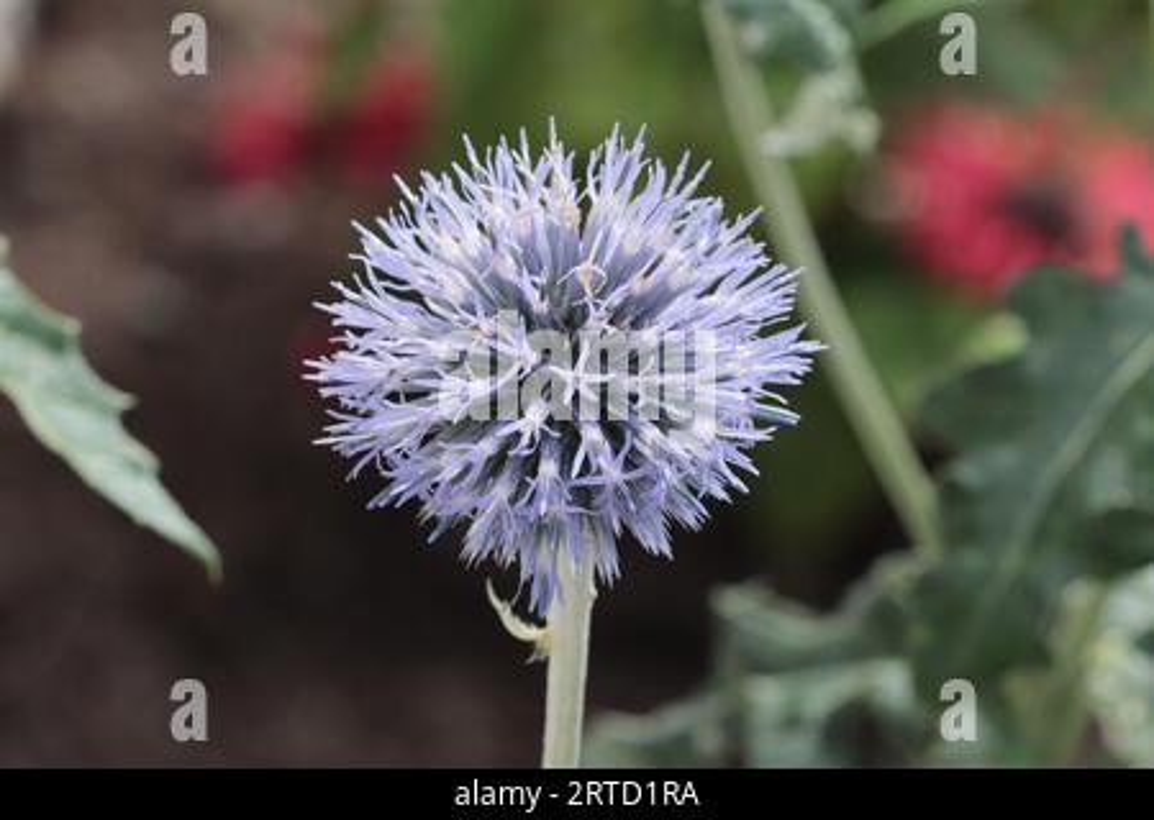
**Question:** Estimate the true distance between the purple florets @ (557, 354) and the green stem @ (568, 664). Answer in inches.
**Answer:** ~1.1 inches

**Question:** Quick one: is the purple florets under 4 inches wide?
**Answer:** Yes

